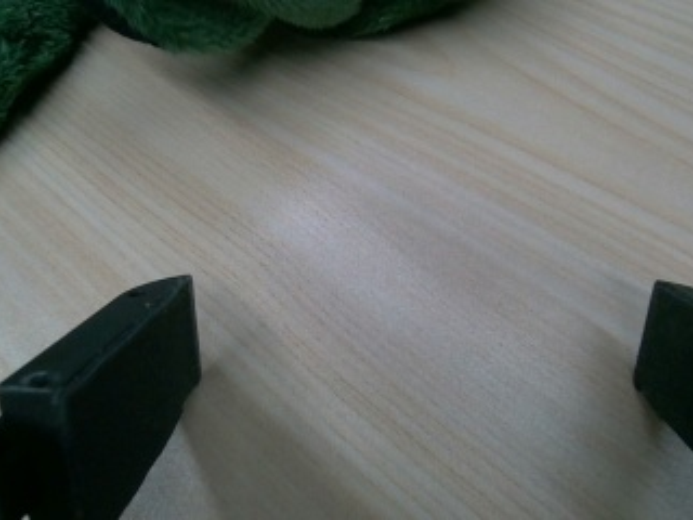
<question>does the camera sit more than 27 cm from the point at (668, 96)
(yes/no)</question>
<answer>no</answer>
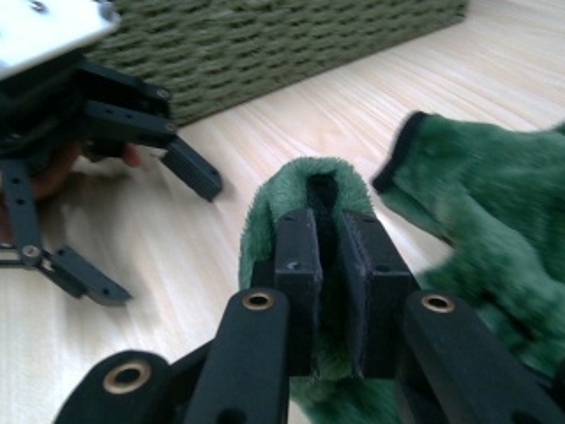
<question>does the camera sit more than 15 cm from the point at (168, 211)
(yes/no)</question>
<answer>yes</answer>
